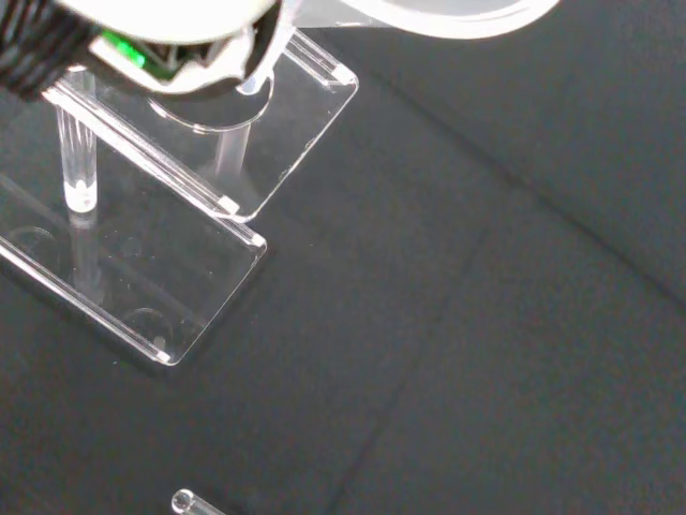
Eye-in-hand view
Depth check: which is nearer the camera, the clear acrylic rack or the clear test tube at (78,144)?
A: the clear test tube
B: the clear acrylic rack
A
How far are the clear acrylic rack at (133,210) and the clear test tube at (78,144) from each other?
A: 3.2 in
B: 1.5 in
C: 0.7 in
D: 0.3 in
A
